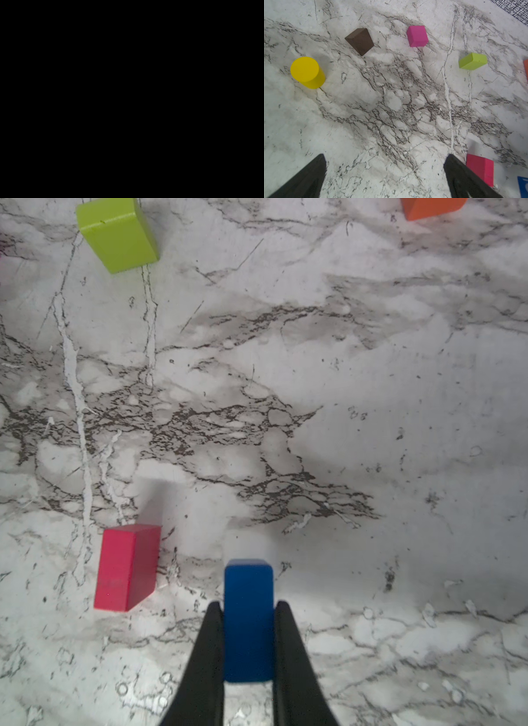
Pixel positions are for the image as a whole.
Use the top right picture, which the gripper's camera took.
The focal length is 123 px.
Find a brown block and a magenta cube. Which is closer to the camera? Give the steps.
Brown block: pixel (359, 40), depth ≈ 18.4 cm
Magenta cube: pixel (417, 36), depth ≈ 21.0 cm
Comparison: 18.4 < 21.0
Closer to the camera: brown block
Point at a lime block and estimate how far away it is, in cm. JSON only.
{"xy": [472, 61], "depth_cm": 20.7}
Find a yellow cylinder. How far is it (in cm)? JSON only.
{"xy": [307, 72], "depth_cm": 14.2}
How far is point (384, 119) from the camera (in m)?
0.178
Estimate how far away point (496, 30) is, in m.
0.283
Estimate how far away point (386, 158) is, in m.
0.166
